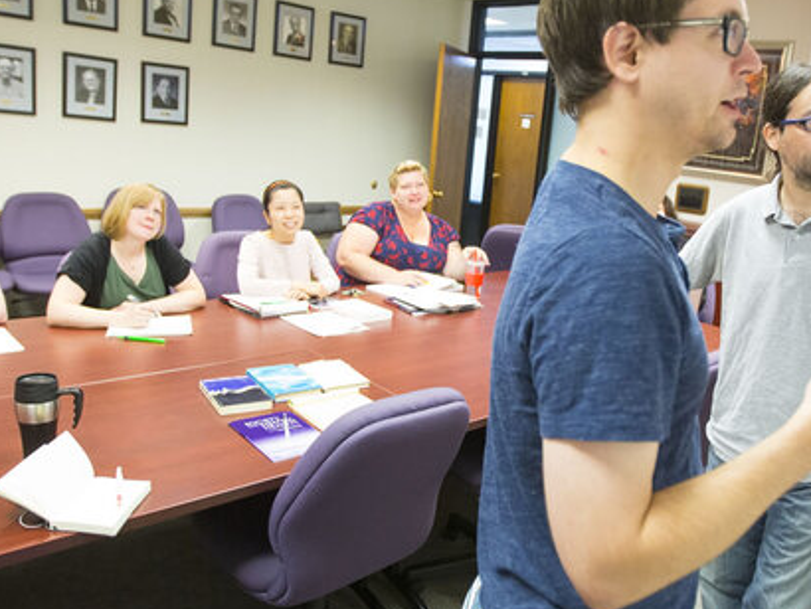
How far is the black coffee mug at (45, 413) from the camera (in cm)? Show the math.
Edges: (26, 373), (26, 458)
True size: about 16.7 cm
Size in the image = 458 - 373 = 85 px
Focal length: about 670 px
Depth = focal length * true size / size in the image = 670 * 16.7 / 85 = 131.6 cm
